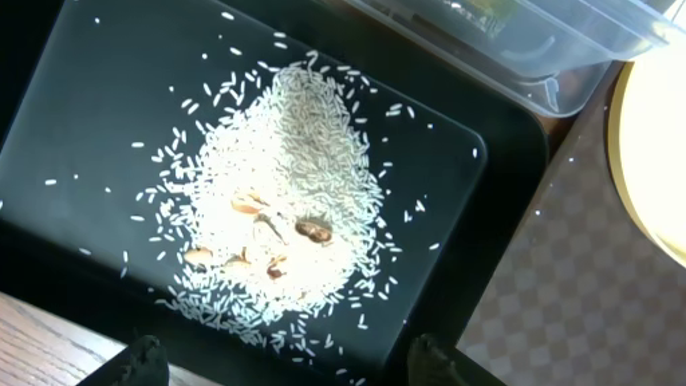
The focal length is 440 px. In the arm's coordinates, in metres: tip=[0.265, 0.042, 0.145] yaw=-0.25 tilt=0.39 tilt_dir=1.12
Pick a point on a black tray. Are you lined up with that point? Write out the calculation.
Black tray: pixel (27, 164)
Going straight down, the gripper lands at: (261, 244)
Error right in the picture: about -0.129 m
Error up in the picture: about 0.043 m
Picture right, in the arm's axes = (cos(yaw), sin(yaw)) = (cos(-0.25), sin(-0.25)) = (0.969, -0.247)
Picture up, in the arm's axes = (-sin(yaw), cos(yaw)) = (0.247, 0.969)
Move = error right * picture right + error up * picture up = -0.129 * (0.969, -0.247) + 0.043 * (0.247, 0.969) = (-0.114, 0.074) m
New position = tip + move = (0.265, 0.042) + (-0.114, 0.074) = (0.151, 0.116) m
Length of the move = sqrt((-0.114)^2 + 0.074^2) = 0.136 m
Lined up (within 0.02 m)? 0.136 >= 0.02, so no
